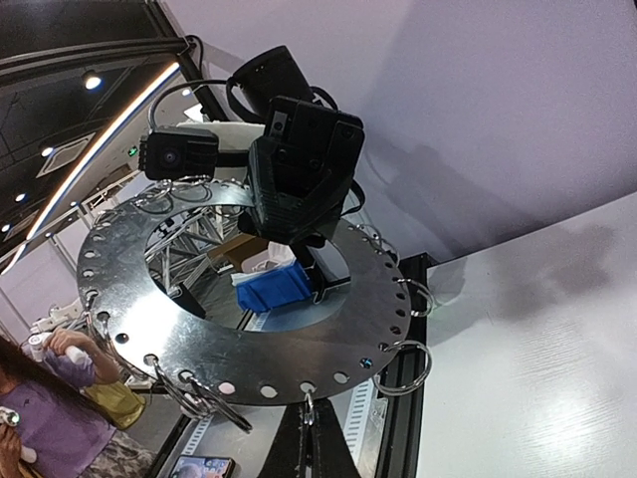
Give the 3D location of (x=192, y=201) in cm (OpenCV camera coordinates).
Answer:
(-6.0, -1.9, 16.6)

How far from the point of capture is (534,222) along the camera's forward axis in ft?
2.21

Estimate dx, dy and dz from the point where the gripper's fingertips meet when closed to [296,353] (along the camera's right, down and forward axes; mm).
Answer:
(-5, -15, 13)

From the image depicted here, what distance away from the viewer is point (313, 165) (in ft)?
0.69

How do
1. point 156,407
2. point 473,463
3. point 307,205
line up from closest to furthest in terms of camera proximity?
point 307,205 < point 473,463 < point 156,407

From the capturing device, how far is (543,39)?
497mm

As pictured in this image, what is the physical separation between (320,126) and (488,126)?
22.31 inches

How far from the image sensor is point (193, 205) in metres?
0.16

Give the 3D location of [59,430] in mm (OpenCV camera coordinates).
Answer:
(-607, 462, 580)

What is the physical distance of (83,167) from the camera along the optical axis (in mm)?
4117

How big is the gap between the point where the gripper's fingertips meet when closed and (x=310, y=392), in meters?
0.006

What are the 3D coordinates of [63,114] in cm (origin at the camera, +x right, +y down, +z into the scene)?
(-280.3, -142.7, 299.5)

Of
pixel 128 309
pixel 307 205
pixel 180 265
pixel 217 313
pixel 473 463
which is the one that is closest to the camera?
pixel 128 309

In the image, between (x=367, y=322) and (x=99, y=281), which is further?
(x=367, y=322)

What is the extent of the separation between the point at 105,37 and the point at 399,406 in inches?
132.06

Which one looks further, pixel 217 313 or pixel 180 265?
pixel 180 265

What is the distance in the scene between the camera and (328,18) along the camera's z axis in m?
0.59

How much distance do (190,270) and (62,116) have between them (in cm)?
254.0

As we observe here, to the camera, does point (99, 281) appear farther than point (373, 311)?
No

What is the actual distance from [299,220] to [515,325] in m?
0.49

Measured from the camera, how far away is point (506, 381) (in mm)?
403

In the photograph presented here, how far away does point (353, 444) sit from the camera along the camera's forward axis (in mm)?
453

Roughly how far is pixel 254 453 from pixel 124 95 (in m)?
4.24

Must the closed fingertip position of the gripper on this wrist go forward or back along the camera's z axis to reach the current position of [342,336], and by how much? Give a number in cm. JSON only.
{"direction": "forward", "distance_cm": 2.3}

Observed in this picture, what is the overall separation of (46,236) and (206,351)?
5.66 m

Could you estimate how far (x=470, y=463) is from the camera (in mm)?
331

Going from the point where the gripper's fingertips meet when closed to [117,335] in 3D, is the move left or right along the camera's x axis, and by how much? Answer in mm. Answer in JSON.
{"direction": "left", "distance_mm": 58}
